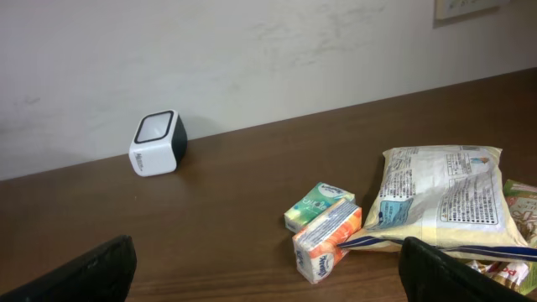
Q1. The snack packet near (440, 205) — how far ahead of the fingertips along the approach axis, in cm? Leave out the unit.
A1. 11

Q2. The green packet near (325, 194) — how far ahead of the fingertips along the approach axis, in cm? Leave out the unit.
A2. 21

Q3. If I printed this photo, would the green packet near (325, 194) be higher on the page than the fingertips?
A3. yes

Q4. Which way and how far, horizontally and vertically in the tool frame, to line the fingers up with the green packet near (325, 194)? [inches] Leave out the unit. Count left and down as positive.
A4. (-3, 5)

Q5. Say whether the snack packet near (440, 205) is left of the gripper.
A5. no

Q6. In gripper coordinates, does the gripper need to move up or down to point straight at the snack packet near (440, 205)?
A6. down

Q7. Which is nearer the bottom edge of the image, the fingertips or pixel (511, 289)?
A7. pixel (511, 289)

